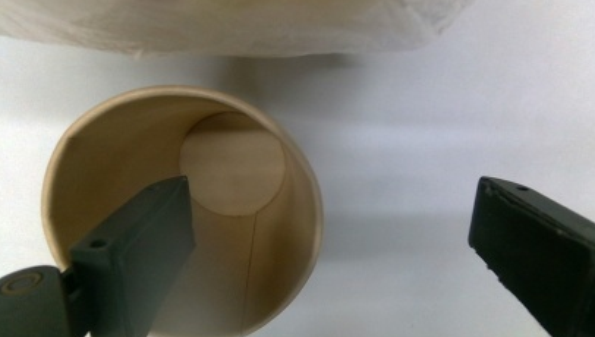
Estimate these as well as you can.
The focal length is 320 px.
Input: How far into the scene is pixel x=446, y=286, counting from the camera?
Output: 184 millimeters
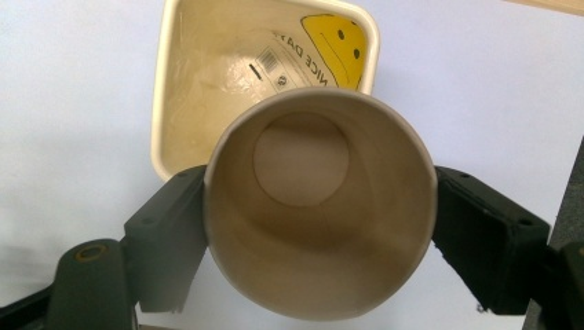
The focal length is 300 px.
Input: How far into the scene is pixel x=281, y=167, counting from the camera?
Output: 176 millimeters
